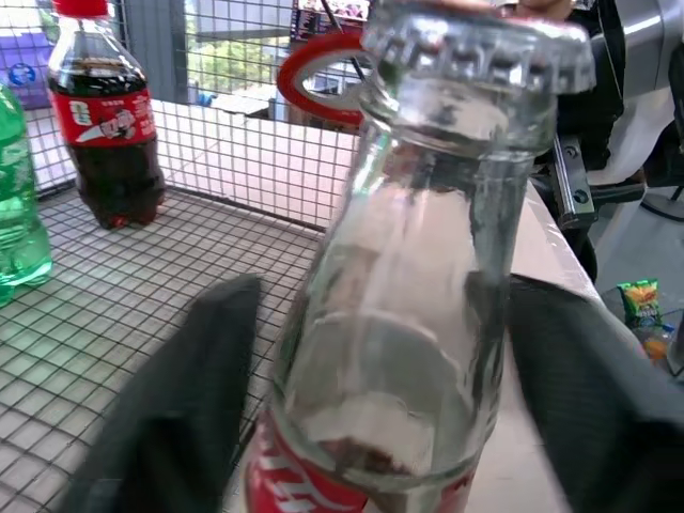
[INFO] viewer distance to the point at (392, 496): 86 millimetres
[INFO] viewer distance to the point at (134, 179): 309 millimetres
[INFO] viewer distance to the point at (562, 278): 330 millimetres
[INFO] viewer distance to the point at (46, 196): 346 millimetres
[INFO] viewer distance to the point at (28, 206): 228 millimetres
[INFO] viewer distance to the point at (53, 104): 271 millimetres
